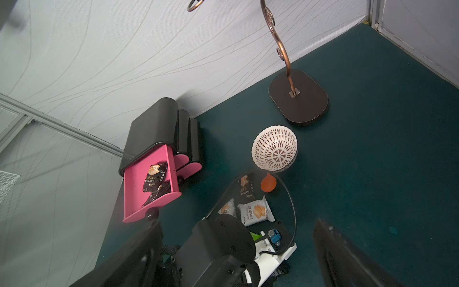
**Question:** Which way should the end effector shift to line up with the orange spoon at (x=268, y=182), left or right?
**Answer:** right

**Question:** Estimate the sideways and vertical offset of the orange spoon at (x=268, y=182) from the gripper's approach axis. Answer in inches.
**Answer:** 3.4 inches right, 7.2 inches down

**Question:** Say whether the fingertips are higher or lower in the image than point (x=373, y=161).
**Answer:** lower

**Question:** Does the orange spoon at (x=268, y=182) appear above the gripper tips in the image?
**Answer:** yes

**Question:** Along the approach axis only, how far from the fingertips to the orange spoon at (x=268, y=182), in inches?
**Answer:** 10.2 inches

